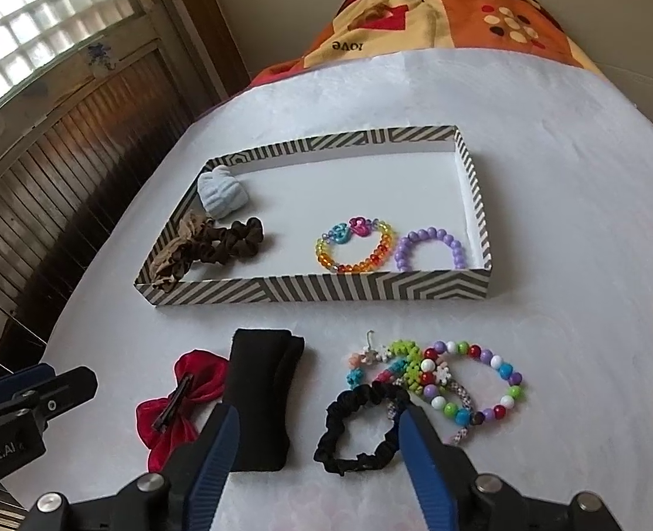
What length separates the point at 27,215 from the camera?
0.43 meters

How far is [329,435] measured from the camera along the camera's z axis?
21.6 centimetres

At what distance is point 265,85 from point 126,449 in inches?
23.26

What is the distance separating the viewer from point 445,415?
0.21 meters

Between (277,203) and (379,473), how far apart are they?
0.31 meters

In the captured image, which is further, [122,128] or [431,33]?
[122,128]

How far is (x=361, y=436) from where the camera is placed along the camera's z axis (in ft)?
0.71

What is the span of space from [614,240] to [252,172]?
0.45 metres

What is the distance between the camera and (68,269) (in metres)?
0.52

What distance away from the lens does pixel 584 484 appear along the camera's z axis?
154mm

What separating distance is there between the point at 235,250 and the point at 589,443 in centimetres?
34.6

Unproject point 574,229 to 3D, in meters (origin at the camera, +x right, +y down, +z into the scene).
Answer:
(0.242, -0.044, 0.291)

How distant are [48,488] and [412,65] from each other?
0.72 m

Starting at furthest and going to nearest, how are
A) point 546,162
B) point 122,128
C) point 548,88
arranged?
point 122,128 → point 548,88 → point 546,162

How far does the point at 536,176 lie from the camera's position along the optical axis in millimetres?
351

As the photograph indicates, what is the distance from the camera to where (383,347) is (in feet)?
0.85

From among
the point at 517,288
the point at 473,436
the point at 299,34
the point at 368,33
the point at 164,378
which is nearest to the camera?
the point at 473,436

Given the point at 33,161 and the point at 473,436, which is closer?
the point at 473,436

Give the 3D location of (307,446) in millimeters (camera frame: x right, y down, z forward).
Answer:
(-13, 122, 222)

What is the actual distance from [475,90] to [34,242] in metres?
0.72

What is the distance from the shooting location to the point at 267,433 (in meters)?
0.21

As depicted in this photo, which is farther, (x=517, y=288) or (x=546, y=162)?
(x=546, y=162)

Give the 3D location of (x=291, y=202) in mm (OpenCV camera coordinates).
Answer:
(-39, -73, 407)
